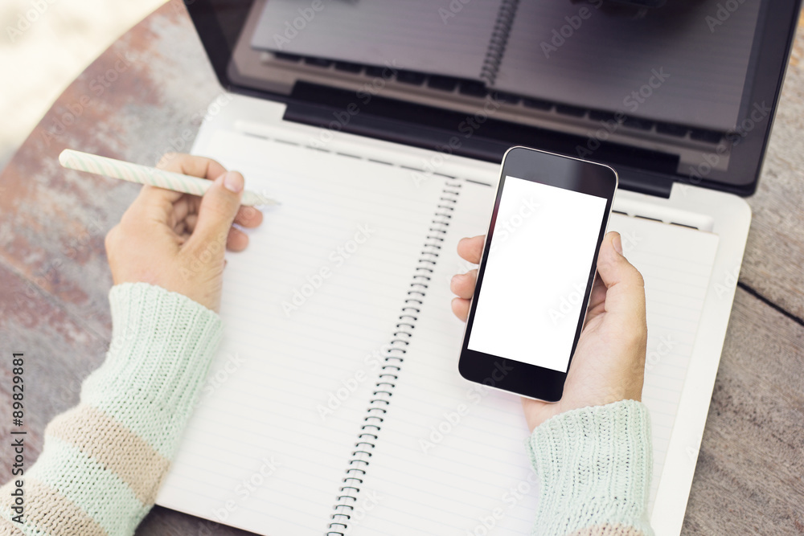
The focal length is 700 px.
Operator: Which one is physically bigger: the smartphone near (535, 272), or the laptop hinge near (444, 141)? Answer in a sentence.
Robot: I'd go with the laptop hinge.
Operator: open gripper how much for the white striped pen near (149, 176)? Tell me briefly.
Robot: 8 mm, roughly.
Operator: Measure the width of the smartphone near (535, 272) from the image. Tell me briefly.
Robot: 59 mm, roughly.
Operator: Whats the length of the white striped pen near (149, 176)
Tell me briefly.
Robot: 127 mm, roughly.
